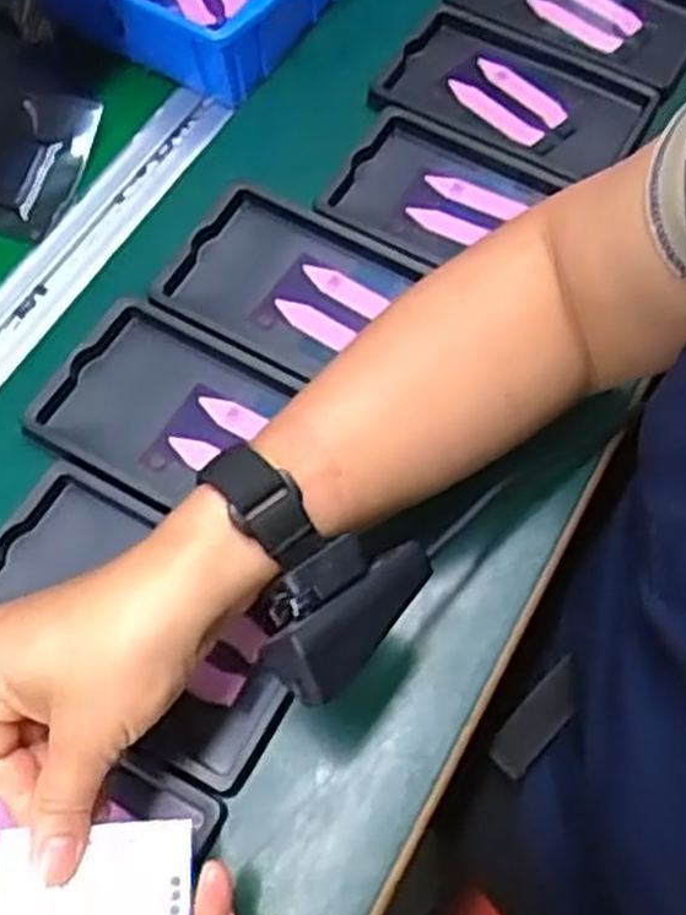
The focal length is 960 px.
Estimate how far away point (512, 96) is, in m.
0.597
